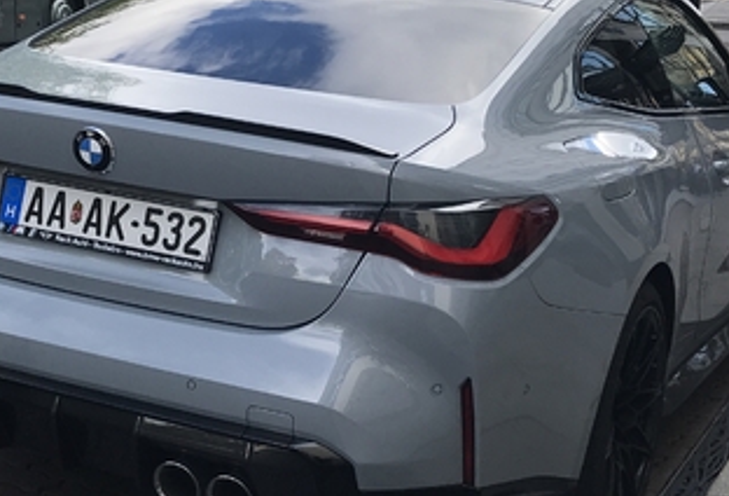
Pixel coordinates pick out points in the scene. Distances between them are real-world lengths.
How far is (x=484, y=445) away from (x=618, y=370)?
602 millimetres

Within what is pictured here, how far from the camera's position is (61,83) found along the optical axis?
3776 millimetres

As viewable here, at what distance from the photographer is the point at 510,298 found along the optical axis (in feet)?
11.1

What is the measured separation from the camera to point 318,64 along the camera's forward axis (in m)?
3.98

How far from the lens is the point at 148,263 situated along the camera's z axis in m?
3.46

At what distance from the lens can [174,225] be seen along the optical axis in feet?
11.3

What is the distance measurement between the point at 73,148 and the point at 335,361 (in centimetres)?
76

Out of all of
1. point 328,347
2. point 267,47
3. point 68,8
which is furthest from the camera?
point 68,8

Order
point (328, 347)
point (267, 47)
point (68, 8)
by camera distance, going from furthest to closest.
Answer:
point (68, 8) → point (267, 47) → point (328, 347)

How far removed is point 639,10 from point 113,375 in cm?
215

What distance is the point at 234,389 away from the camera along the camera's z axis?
330cm

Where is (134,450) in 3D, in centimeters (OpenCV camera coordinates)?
(-49, 43, 340)

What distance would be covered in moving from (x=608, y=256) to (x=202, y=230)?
0.97 m

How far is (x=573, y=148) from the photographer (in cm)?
384

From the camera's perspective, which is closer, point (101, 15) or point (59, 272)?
point (59, 272)

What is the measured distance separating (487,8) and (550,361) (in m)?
1.16

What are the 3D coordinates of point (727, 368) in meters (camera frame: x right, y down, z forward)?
(1.33, 0.44, 6.01)

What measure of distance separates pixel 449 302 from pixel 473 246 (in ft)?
0.43

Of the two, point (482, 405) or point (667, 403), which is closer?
point (482, 405)

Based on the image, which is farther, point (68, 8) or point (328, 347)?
point (68, 8)

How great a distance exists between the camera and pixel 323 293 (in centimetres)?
330

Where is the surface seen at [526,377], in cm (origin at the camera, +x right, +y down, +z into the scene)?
(35, 28, 348)

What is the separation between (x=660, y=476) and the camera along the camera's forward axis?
4778 mm
